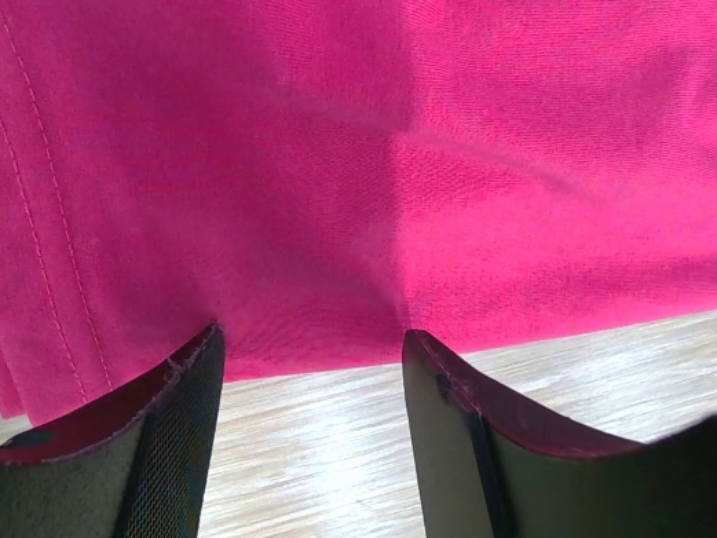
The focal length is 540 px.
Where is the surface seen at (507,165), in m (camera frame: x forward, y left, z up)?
(0.141, -0.038, 0.027)

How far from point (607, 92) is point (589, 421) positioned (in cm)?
13.3

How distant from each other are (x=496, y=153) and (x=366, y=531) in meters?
0.155

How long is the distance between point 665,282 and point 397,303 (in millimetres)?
89

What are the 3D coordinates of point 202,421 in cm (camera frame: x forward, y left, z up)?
(11.8, 3.5, -3.4)

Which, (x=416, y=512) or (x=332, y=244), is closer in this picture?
(x=332, y=244)

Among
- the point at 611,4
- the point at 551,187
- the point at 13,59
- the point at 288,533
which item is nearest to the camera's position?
the point at 13,59

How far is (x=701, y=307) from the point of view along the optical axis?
182 millimetres

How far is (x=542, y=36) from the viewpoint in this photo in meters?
0.128

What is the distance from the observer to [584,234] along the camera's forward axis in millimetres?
161

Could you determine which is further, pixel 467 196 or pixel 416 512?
pixel 416 512

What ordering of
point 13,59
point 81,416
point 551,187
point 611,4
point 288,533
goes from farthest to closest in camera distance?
point 288,533 > point 551,187 > point 611,4 > point 13,59 > point 81,416

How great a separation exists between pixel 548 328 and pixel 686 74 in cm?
7.8

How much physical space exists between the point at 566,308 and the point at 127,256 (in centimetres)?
12.8

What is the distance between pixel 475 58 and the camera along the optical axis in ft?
0.416

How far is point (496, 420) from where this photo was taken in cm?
8.5

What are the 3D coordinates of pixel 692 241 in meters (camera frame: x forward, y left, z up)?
(0.172, -0.104, 0.009)

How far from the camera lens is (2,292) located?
12.2cm

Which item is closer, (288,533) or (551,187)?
(551,187)

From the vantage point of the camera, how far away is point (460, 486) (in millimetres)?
92

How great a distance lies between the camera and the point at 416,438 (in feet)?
0.430

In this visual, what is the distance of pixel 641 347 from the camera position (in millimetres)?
203
